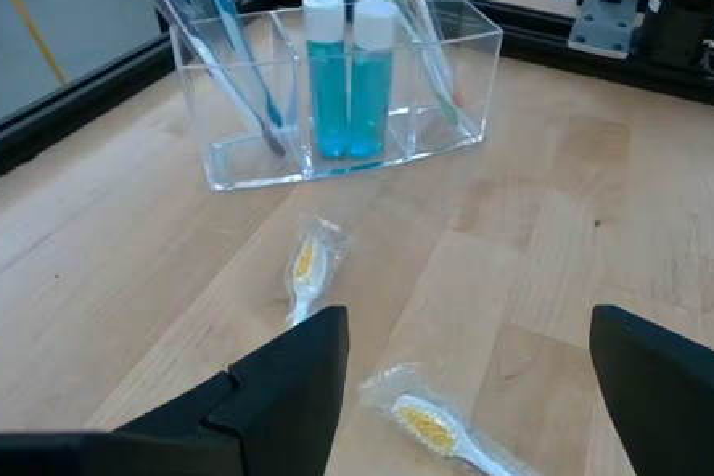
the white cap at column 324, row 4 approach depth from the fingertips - 20.7 cm.
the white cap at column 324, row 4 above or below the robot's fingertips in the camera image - Above.
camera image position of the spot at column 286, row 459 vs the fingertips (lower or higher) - Lower.
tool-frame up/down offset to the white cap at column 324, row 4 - Up 7.5 cm.
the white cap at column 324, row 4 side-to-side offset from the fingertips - Left 6.2 cm.
